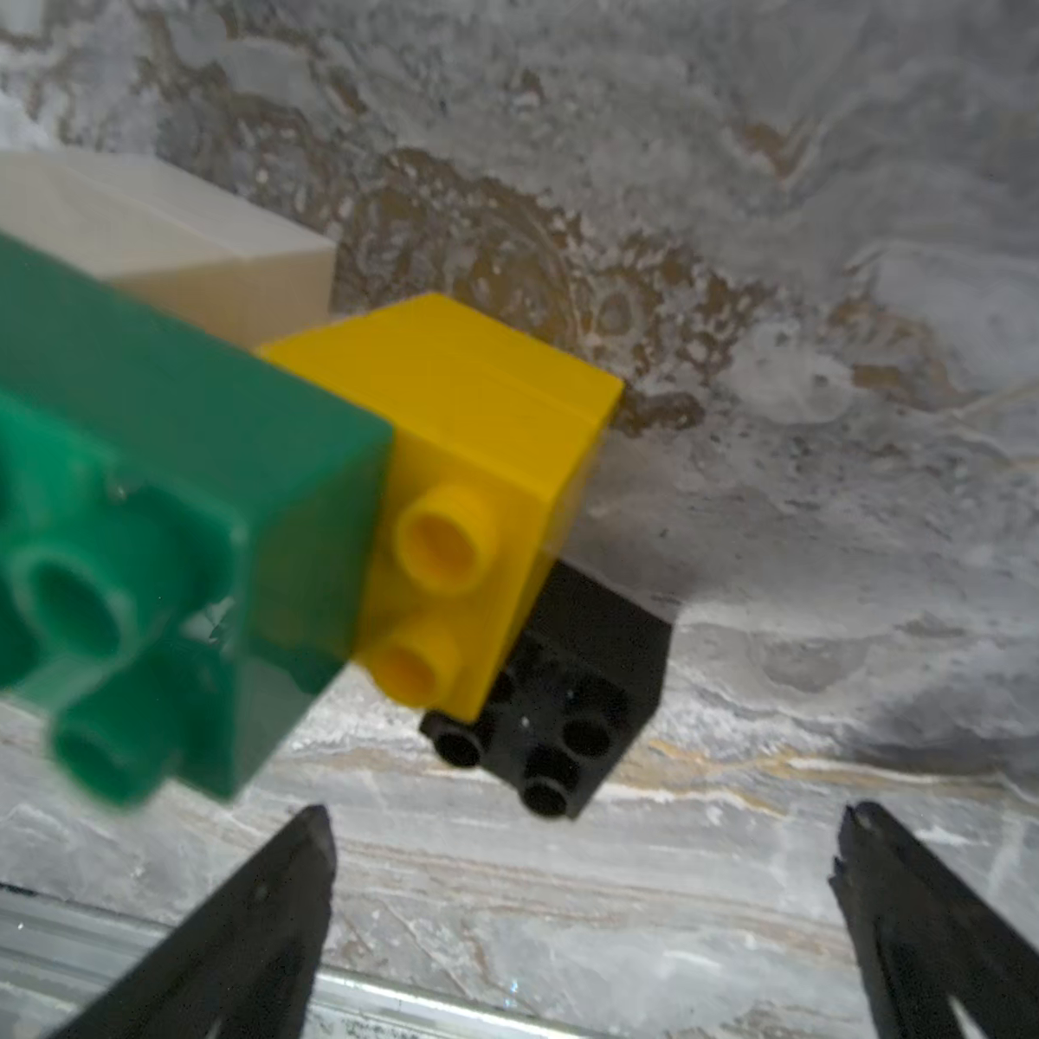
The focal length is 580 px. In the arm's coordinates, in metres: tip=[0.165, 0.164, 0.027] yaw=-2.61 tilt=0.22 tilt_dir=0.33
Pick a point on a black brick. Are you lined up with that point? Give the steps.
Black brick: pixel (564, 711)
Spot straight below the gripper: (603, 821)
Error right in the image ≈ -0.006 m
Error up in the image ≈ 0.022 m
Image right, in the arm's axes = (cos(yaw), sin(yaw)) = (cos(-2.61), sin(-2.61)) = (-0.862, -0.507)
Image up, in the arm's axes = (-sin(yaw), cos(yaw)) = (0.507, -0.862)
Move = error right · image right + error up · image up = -0.006 · (-0.862, -0.507) + 0.022 · (0.507, -0.862) = (0.016, -0.016) m
New position = tip + move = (0.165, 0.164) + (0.016, -0.016) = (0.181, 0.148) m
Length of the move = √(0.016² + (-0.016)²) = 0.023 m
Lined up (within 0.02 m)? 0.023 ≥ 0.02, so no
